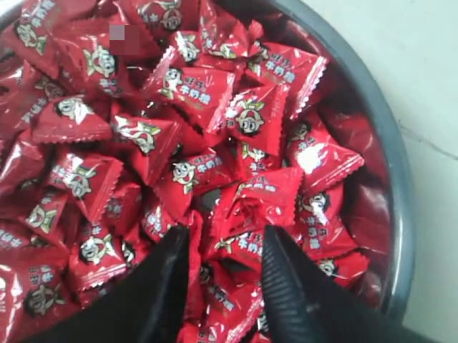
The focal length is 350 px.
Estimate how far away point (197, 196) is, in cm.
17.2
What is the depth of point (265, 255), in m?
0.109
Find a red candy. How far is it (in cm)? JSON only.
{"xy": [325, 161], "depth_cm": 15.8}
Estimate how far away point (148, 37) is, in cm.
16.9
